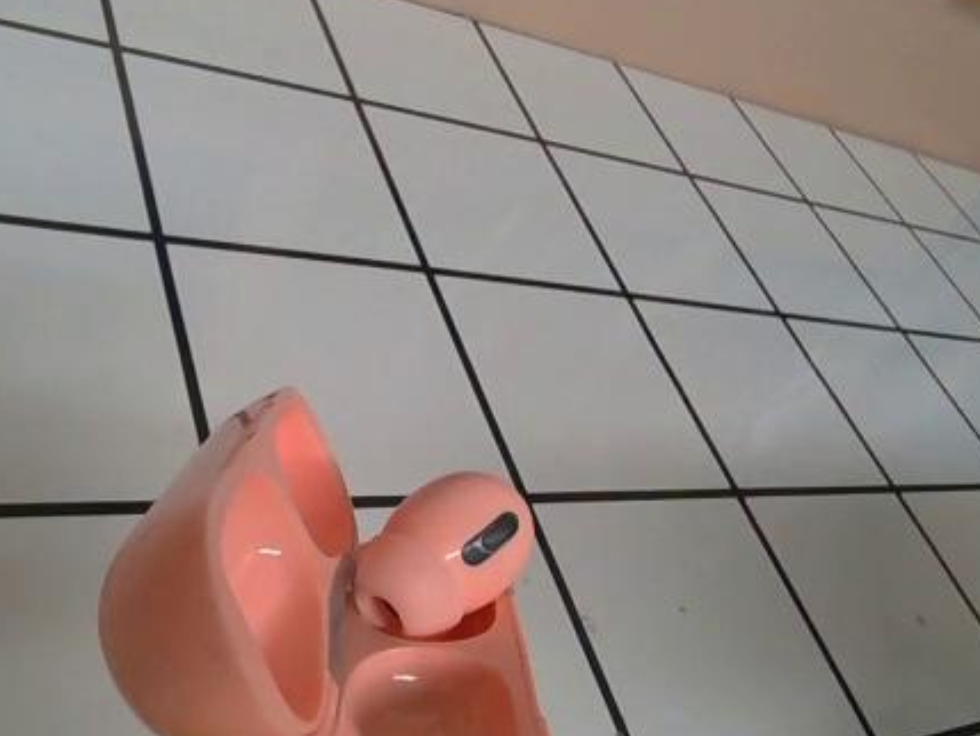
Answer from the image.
Judging sizes from this photo as if everything were the same distance away, would you underestimate or overestimate the size of the lid relative to the coral-pink earbud at pixel column 453, row 545?
Answer:
Overestimate.
If a cloth were dragged sideways across the view toward the left, which would be the final one it met, the coral-pink earbud at pixel column 453, row 545 or the lid?
Answer:
The lid.
Dragging both straight at the camera, does the coral-pink earbud at pixel column 453, row 545 reach it after the lid?
Answer:
Yes.
Which of the two gets the larger horizontal pixel coordinate, the lid or the coral-pink earbud at pixel column 453, row 545?
Answer:
The coral-pink earbud.
